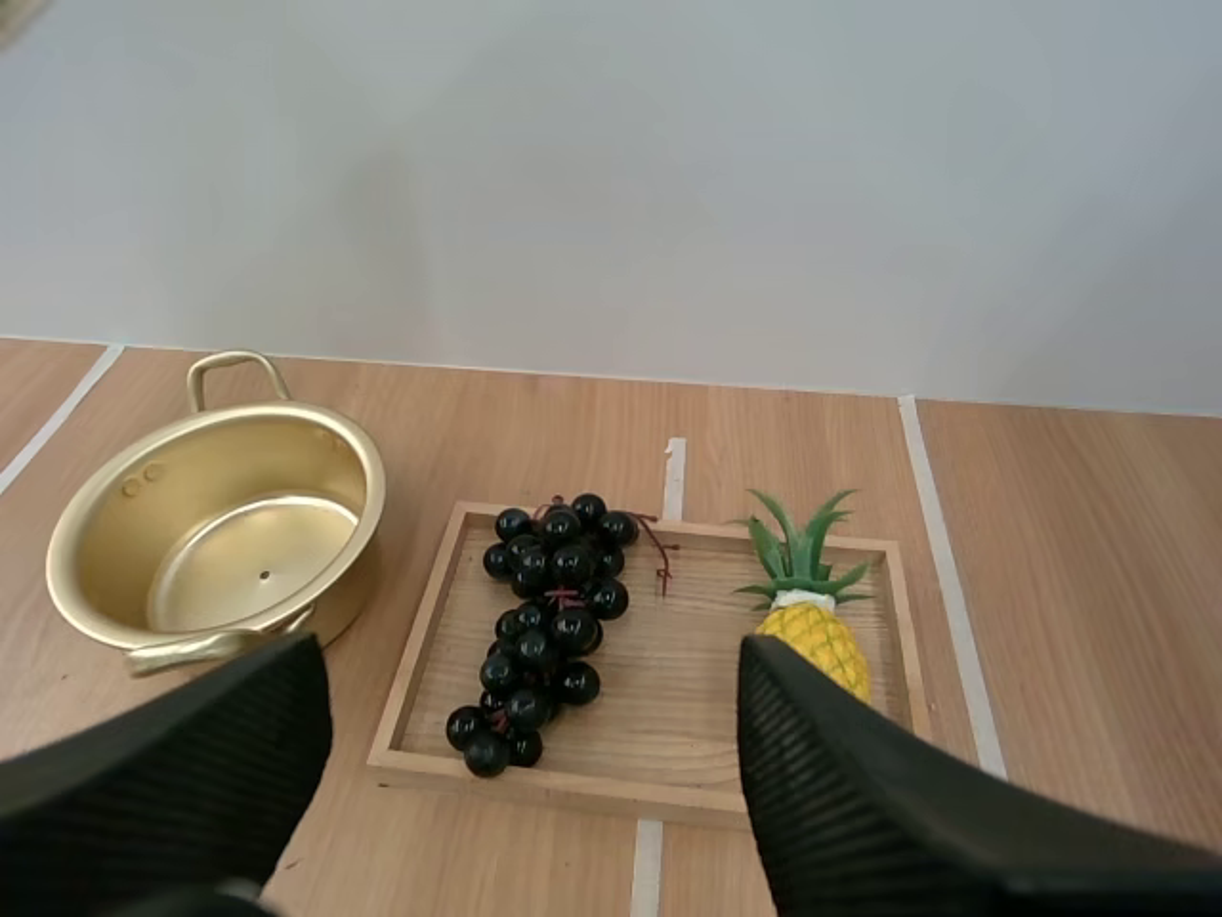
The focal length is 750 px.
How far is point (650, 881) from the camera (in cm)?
32.8
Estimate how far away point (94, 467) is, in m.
0.502
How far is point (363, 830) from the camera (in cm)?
34.4
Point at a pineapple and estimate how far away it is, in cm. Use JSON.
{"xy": [804, 597], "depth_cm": 36.1}
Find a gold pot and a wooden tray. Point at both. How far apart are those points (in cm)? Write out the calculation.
Gold pot: pixel (222, 533), depth ≈ 44.9 cm
Wooden tray: pixel (646, 753), depth ≈ 35.9 cm
Offset across the image ≈ 27.2 cm
Depth offset = 44.9 − 35.9 = 9.0 cm
Distance = √(offset across the image² + depth offset²) = √(27.2² + 9.0²) = 28.7 cm
